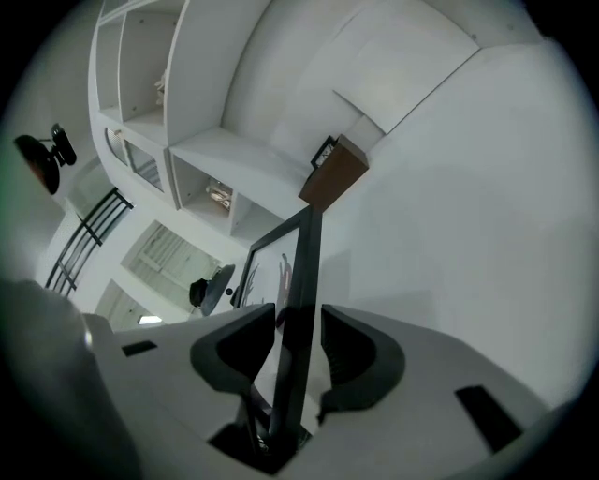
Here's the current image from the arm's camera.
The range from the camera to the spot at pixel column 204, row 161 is 31.6 cm.
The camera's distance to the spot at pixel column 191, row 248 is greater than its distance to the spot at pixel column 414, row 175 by 298.5 cm.
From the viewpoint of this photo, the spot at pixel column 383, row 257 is 15.2 cm away.
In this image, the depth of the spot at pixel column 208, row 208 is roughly 53.9 cm.
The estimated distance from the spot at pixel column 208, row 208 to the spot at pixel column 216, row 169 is 27.8 cm.
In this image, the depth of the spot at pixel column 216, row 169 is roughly 32.7 cm.
